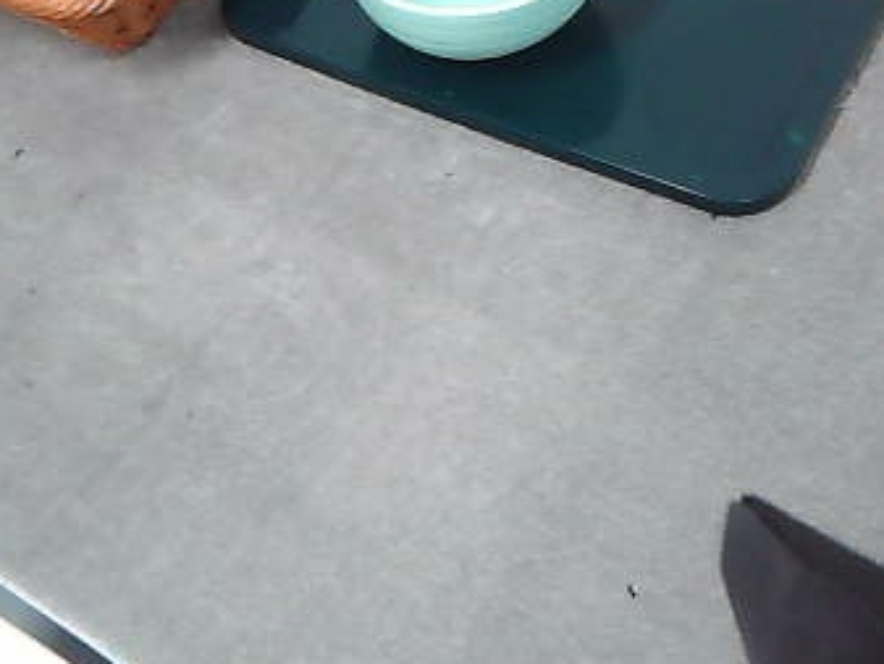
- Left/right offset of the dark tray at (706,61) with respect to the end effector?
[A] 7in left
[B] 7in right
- [B]
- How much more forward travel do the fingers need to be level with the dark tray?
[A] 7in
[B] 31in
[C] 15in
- [C]
